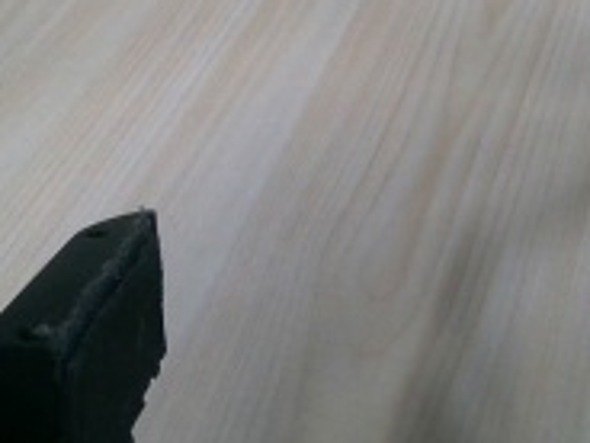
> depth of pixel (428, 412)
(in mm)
Approximately 141 mm.
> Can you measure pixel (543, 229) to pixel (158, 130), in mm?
Approximately 101 mm.
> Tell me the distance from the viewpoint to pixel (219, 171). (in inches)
Approximately 6.9 in.
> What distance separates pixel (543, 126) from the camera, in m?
Approximately 0.185 m.
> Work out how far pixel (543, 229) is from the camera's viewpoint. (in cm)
Approximately 16.6 cm.
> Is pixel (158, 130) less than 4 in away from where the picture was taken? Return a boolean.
False
